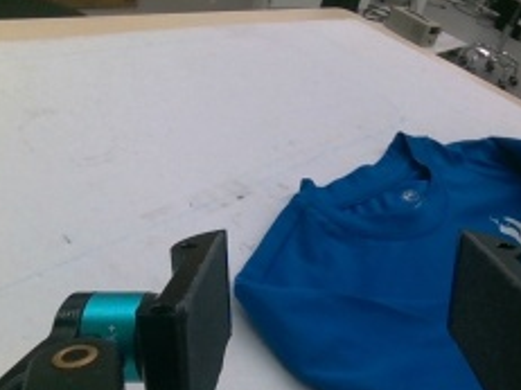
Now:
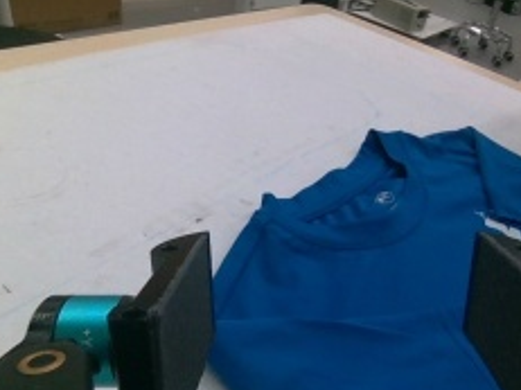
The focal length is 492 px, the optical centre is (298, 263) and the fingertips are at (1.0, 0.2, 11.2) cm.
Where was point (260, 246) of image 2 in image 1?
[299, 226]
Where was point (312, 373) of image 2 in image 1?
[346, 341]
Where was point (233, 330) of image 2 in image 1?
[275, 295]
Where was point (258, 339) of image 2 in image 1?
[300, 306]
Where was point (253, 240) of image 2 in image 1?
[293, 219]
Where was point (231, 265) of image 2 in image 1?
[272, 241]
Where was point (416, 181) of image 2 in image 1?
[438, 184]
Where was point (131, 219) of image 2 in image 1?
[178, 190]
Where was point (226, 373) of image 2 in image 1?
[269, 334]
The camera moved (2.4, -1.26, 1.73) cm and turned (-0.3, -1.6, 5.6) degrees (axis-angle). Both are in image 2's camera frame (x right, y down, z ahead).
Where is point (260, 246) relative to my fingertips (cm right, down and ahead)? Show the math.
Same point in image 1: (299, 226)
Lens distortion: small
With the camera's turn undone = (299, 226) rotated by (0.3, 1.6, -5.6) degrees = (309, 223)
Disparity in x = 309 - 260 = 49 px
Pixels from centre = 309 - 298 = 11 px
Depth = (focal length × move right - pixels from centre × move ahead) / disparity = (492 × 2.4 - 11 × 1.73) / 49 = (1180.8 - 19.03) / 49 = 1161.77 / 49 = 23.7 cm
Right of the camera = (x - centre x) × depth / focal length = (260 - 298) × 23.7 / 492 = -1.8 cm
Down from the camera = (y - centre y) × depth / focal length = (246 - 263) × 23.7 / 492 = -0.8 cm
From the fingertips = (right, down, depth) - fingertips = (-1.8, -0.8, 23.7) - (1.0, 0.2, 11.2) = (-2.8, -1.0, 12.5) cm
Would the fingertips close on that exact spot? no
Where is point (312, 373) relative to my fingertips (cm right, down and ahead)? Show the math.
Same point in image 1: (346, 341)
Lens distortion: small
With the camera's turn undone = (346, 341) rotated by (0.3, 1.6, -5.6) degrees = (367, 333)
Disparity in x = 367 - 312 = 55 px
Pixels from centre = 367 - 298 = 69 px
Depth = (focal length × move right - pixels from centre × move ahead) / disparity = (492 × 2.4 - 69 × 1.73) / 55 = (1180.8 - 119.37) / 55 = 1061.43 / 55 = 19.3 cm
Right of the camera = (x - centre x) × depth / focal length = (312 - 298) × 19.3 / 492 = 0.5 cm
Down from the camera = (y - centre y) × depth / focal length = (373 - 263) × 19.3 / 492 = 4.3 cm
From the fingertips = (right, down, depth) - fingertips = (0.5, 4.3, 19.3) - (1.0, 0.2, 11.2) = (-0.5, 4.1, 8.1) cm
Would the fingertips close on that exact spot? no
